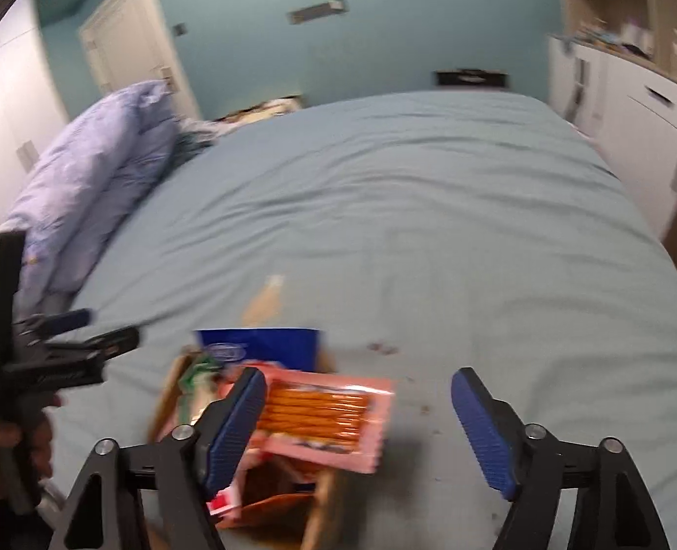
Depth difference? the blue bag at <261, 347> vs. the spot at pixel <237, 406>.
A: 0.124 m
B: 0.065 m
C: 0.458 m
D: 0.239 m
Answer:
A
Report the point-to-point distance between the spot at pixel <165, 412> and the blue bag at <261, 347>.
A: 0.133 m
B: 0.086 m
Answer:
A
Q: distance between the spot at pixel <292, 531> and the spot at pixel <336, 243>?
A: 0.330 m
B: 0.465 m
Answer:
A
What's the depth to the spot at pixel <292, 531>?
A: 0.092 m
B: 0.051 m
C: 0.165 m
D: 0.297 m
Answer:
C
